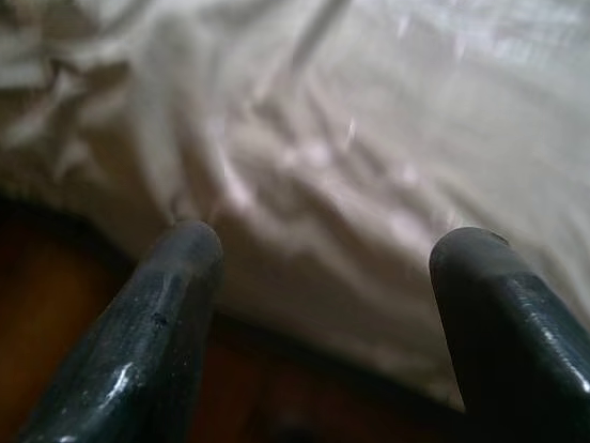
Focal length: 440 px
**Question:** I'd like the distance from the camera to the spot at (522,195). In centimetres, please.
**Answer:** 33.2 cm

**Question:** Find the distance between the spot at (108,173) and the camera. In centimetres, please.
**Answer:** 34.0 cm

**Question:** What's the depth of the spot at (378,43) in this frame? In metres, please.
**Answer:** 0.380 m

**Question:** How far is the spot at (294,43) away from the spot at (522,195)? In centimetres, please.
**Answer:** 22.4 cm

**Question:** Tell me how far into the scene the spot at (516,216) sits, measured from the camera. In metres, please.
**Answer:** 0.325 m

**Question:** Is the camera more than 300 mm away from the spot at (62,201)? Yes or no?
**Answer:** yes

